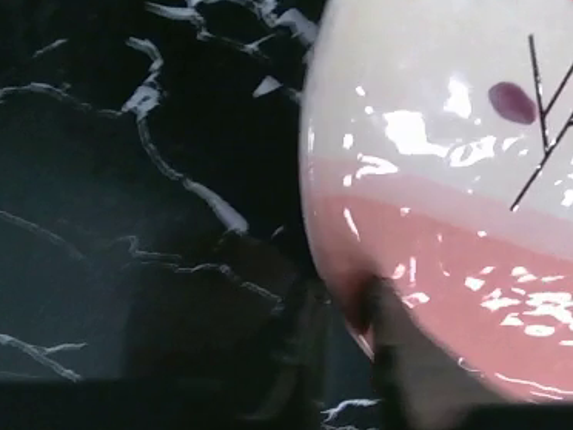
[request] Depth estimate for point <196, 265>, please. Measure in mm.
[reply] 152 millimeters
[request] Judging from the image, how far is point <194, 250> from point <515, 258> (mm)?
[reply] 79 millimeters
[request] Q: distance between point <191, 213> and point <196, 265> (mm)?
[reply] 15 millimeters
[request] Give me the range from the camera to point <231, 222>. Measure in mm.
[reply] 145 millimeters
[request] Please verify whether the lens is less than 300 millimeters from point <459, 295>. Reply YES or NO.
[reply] YES
